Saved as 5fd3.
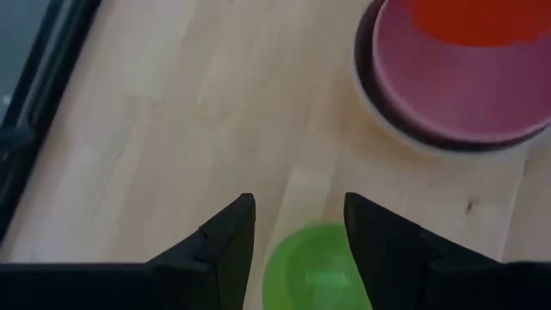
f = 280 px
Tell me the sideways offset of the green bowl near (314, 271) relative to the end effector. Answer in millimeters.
Best guess: 28 mm to the right.
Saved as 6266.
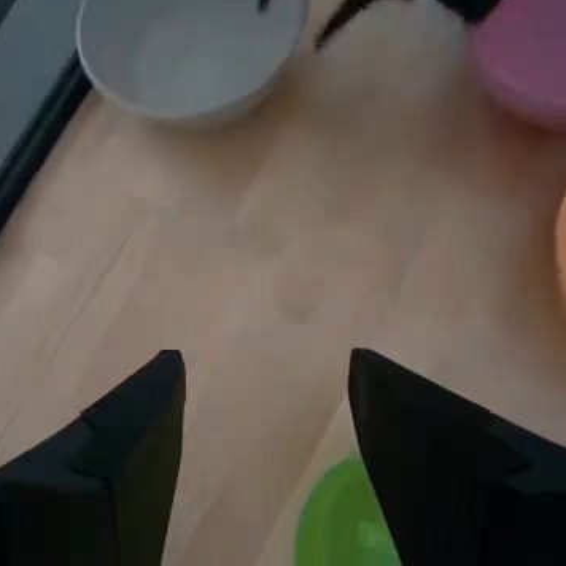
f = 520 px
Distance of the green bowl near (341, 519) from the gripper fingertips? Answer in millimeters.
Roughly 265 mm.
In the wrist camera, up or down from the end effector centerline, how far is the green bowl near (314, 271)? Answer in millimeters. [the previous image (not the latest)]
Looks like 152 mm down.
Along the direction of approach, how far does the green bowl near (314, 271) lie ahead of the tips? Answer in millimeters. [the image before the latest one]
133 mm in the pointing direction.
